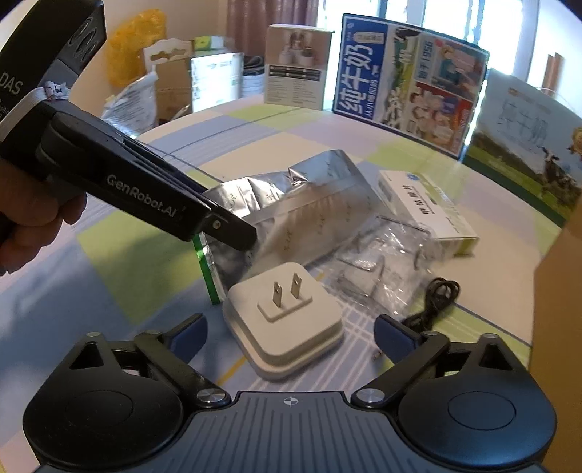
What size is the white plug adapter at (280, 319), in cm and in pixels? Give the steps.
Physical size ≈ 6.1 cm
Edge pixels: (239, 343), (327, 292)
Size in the image = √((327 − 239)² + (343 − 292)²) = 102 px
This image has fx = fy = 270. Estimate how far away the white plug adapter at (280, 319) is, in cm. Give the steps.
Depth = focal length × physical size / size in the image = 270 × 6.1 / 102 = 16.1 cm
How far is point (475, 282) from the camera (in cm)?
21.3
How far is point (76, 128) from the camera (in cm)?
6.9
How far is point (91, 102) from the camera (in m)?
1.099
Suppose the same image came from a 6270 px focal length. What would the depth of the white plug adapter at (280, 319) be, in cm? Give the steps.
Depth = focal length × physical size / size in the image = 6270 × 6.1 / 102 = 375.0 cm
